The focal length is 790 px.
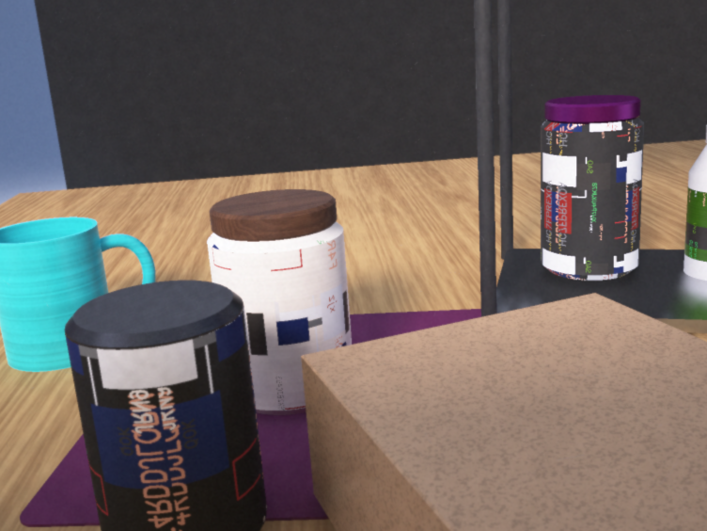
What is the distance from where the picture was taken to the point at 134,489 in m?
0.319

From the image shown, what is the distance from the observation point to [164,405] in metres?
0.308

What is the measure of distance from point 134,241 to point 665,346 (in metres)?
0.394

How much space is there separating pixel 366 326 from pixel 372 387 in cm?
27.2

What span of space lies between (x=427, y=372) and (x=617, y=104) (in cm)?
34.8

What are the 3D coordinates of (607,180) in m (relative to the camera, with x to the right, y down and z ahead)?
(0.196, -0.065, 0.603)

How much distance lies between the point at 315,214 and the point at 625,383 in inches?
7.77

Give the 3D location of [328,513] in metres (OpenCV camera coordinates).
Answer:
(-0.011, 0.114, 0.363)

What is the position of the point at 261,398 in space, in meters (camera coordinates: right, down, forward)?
(-0.053, 0.078, 0.460)

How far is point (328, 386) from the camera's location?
0.330 metres

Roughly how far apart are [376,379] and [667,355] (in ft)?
0.409

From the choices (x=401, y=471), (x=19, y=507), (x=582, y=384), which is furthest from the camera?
(x=19, y=507)

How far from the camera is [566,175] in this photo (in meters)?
0.613

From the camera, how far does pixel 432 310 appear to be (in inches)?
24.60

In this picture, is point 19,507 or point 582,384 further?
point 19,507

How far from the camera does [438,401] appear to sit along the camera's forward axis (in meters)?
0.309

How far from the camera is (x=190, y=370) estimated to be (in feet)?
1.012

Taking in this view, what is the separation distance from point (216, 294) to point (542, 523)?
0.172m

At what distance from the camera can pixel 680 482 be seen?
0.804 ft

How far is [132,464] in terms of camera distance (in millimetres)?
316

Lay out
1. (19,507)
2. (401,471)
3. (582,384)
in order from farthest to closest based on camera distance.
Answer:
(19,507) > (582,384) > (401,471)
